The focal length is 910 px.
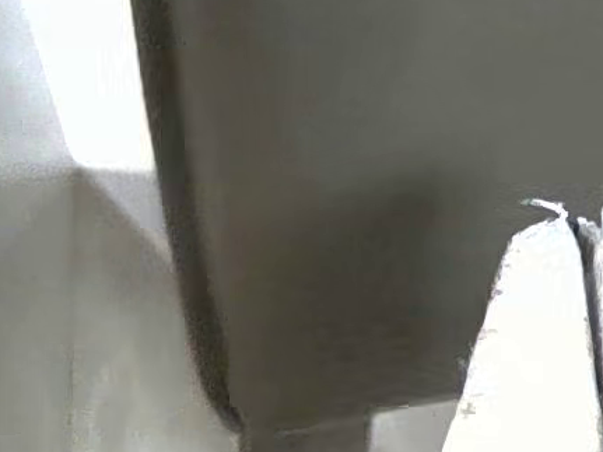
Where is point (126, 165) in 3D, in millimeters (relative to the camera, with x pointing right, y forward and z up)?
(-182, 1059, 63)

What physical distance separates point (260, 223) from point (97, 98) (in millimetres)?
943

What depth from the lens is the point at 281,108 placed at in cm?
17.9

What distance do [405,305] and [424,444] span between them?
65.1 cm

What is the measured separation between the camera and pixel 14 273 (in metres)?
0.779

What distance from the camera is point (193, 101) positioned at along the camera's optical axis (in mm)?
180

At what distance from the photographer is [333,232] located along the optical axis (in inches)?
8.09

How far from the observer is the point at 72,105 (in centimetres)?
111.3

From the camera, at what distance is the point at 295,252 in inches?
8.26

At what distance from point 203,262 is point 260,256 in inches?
0.53

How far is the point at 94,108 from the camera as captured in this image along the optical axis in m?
1.108

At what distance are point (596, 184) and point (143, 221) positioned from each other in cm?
83.7

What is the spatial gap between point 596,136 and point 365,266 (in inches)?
2.41

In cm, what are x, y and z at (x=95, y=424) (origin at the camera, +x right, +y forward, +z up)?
(-17.8, 85.4, -17.8)

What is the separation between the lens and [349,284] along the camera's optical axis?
0.219 metres

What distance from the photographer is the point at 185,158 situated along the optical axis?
19.3 cm

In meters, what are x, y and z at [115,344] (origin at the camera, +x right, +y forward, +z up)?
(-0.170, 0.911, -0.114)
